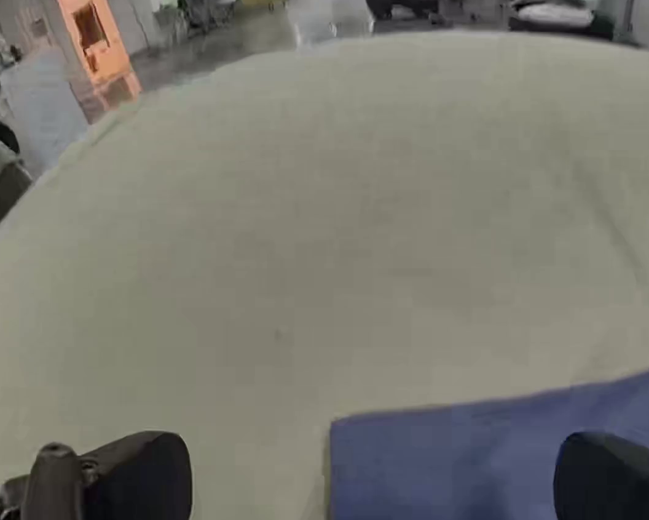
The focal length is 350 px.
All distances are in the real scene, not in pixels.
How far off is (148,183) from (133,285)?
17.3 centimetres

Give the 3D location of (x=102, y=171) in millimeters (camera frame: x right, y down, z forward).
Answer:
(-343, -134, 461)

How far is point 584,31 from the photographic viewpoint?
4.777 feet

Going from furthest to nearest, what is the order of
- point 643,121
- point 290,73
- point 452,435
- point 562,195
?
point 290,73 > point 643,121 > point 562,195 > point 452,435

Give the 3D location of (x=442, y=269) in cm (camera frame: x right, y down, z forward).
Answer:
(6.9, 0.5, 19.7)

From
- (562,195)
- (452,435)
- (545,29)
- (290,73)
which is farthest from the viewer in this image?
(545,29)

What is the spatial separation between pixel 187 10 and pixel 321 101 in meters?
6.273

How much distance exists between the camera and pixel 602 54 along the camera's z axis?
0.464 m

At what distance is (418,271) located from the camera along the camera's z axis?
7.85 inches

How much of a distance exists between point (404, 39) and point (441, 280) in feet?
2.037

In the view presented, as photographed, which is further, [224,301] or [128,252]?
[128,252]

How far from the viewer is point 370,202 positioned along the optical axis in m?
0.254

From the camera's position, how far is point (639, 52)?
0.493m

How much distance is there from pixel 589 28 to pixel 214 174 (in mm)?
2461

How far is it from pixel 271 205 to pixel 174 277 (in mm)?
95

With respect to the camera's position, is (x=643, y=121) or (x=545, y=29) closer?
(x=643, y=121)

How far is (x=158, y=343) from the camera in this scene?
207 millimetres

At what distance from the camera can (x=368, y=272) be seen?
0.681 ft

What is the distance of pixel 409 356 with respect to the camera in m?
0.163

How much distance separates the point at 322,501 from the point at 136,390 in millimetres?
130

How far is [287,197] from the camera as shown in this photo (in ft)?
0.925

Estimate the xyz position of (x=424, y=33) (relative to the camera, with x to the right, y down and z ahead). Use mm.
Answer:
(198, -491, 629)
